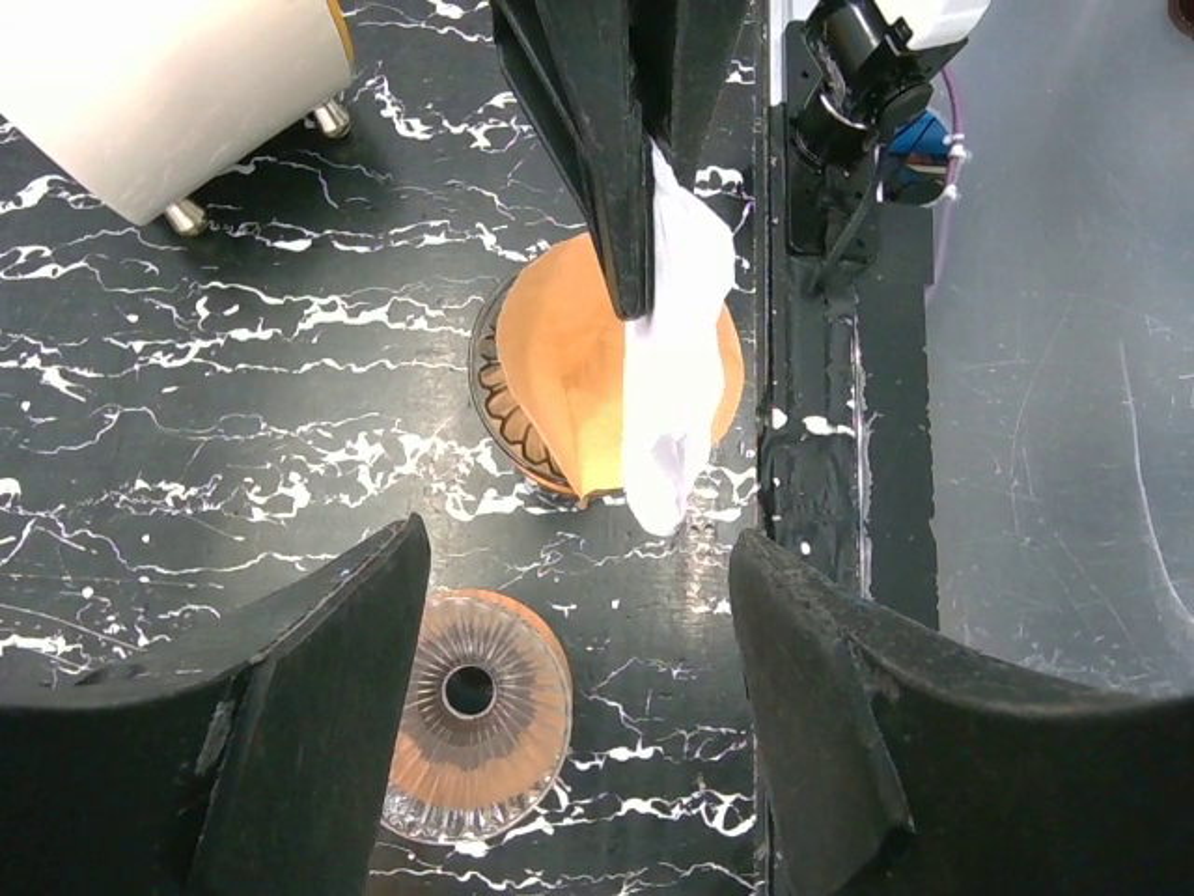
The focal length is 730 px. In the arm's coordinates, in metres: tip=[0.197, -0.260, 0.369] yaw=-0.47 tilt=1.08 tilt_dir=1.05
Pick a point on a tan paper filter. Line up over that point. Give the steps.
Tan paper filter: at (562, 335)
Spot straight below the gripper: (534, 589)
Error right in the image: about 0.006 m
Error up in the image: about 0.107 m
Image right, in the arm's axes = (cos(yaw), sin(yaw)) = (cos(-0.47), sin(-0.47)) = (0.892, -0.453)
Image up, in the arm's axes = (-sin(yaw), cos(yaw)) = (0.453, 0.892)
Move = error right * image right + error up * image up = 0.006 * (0.892, -0.453) + 0.107 * (0.453, 0.892) = (0.054, 0.093) m
New position = tip + move = (0.197, -0.260) + (0.054, 0.093) = (0.251, -0.167) m
Length of the move = sqrt(0.054^2 + 0.093^2) = 0.108 m
Lined up before moving (within 0.02 m)? 0.108 >= 0.02, so no
